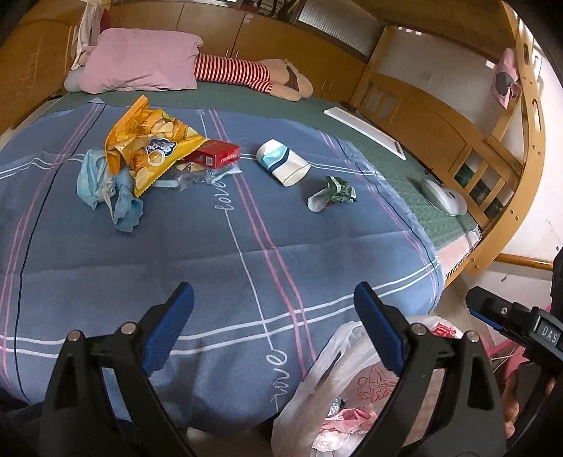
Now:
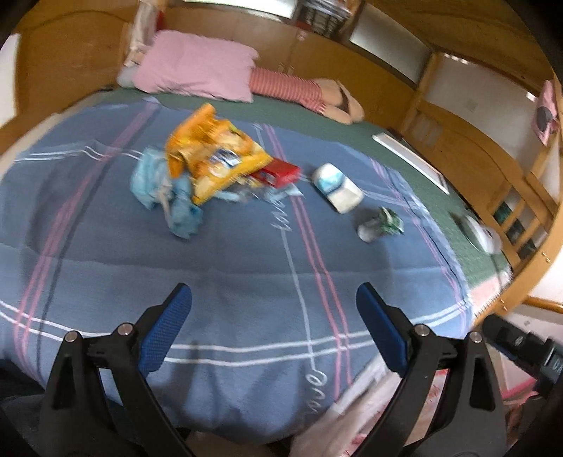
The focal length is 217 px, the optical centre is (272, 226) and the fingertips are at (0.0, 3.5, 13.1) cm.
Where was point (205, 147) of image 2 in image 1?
[138, 138]
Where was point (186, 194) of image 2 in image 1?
[127, 188]
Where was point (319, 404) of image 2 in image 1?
[286, 384]
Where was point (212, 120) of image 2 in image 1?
[146, 111]
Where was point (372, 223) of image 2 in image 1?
[321, 192]
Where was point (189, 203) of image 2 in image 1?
[130, 196]
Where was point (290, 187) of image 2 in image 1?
[231, 167]
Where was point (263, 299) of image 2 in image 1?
[209, 283]
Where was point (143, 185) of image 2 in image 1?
[88, 187]
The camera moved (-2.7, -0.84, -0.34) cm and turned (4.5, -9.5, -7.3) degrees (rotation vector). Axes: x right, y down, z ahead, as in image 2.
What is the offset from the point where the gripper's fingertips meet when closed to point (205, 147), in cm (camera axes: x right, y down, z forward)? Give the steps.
In image 1: (138, 138)
Lens distortion: too large to triangulate
Depth by eye ~ 23.9 cm
Right of the camera ~ -8.1 cm
Down from the camera ~ -9.5 cm
From the fingertips = (right, down, depth) - fingertips = (-8.1, -9.5, 23.9) - (0.0, 3.5, 13.1) = (-8.1, -13.0, 10.8) cm
If I closed now, would that point be between the fingertips? no
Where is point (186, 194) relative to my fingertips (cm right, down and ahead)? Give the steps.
In image 1: (127, 188)
Lens distortion: too large to triangulate
Depth by eye ~ 26.1 cm
Right of the camera ~ -11.1 cm
Down from the camera ~ -4.1 cm
From the fingertips = (right, down, depth) - fingertips = (-11.1, -4.1, 26.1) - (0.0, 3.5, 13.1) = (-11.1, -7.6, 13.0) cm
If I closed now, would that point be between the fingertips? no
